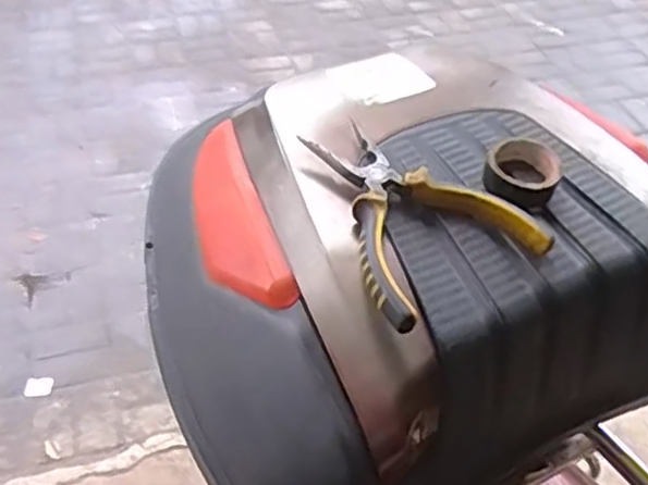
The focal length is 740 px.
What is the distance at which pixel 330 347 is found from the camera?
1.290 feet

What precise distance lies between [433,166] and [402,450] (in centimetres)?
19.3

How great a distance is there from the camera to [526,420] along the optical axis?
1.483 feet

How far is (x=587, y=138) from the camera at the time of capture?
487mm

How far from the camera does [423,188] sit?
0.422 metres

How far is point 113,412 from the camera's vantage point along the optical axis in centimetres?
184.2

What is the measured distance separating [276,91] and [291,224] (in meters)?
0.133

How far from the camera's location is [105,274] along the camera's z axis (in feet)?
7.101

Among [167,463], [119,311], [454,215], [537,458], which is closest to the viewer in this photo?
[454,215]

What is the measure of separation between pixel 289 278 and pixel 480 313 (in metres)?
0.109

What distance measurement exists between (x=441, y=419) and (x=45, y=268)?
6.451 feet

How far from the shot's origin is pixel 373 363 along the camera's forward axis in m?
0.381

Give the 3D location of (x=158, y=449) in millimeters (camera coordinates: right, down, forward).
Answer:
(-388, 486, 1728)

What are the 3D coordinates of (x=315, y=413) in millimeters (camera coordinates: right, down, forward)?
(-5, 91, 391)

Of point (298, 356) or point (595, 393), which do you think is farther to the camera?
point (595, 393)

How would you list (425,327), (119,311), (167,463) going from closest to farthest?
1. (425,327)
2. (167,463)
3. (119,311)

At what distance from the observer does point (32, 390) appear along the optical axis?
73.54 inches

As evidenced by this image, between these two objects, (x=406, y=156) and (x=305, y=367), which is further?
(x=406, y=156)

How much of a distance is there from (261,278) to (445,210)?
11.5cm

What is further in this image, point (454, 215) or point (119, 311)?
point (119, 311)

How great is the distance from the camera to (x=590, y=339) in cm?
44.1

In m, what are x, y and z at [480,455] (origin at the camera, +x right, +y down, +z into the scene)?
(0.094, 0.128, 0.441)

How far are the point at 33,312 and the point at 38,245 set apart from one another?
27.2cm
